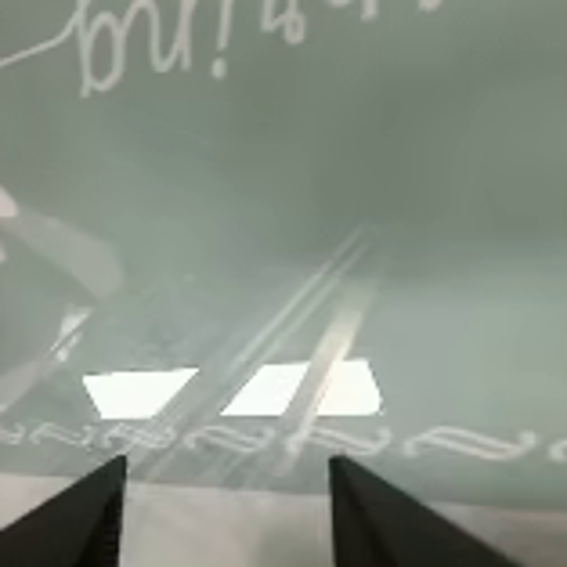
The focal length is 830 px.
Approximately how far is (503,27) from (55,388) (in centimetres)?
18.6

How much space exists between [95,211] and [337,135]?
78mm

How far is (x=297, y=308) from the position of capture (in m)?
0.212

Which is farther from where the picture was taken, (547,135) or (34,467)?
(34,467)

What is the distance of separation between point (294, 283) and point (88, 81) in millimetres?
72

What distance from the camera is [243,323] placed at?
0.731ft

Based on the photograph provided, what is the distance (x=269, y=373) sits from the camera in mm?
228

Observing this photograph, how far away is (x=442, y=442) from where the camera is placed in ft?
0.698

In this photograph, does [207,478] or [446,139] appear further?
[207,478]

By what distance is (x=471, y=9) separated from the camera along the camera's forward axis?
0.159 metres

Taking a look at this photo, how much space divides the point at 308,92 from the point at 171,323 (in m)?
0.084

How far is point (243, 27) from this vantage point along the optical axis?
0.591 ft

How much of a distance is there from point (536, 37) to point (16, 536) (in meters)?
0.129

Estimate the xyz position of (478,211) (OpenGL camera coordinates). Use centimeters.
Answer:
(4.1, 1.5, -17.8)

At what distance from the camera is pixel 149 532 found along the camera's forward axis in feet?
0.973

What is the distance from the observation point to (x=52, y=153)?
22.3 cm

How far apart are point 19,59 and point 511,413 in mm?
151

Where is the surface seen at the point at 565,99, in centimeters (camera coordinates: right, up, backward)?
(5.2, 3.4, -15.9)

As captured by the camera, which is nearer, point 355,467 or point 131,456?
point 355,467

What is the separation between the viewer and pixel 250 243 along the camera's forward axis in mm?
209

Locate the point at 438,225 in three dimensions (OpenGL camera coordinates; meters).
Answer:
(0.033, 0.012, -0.183)
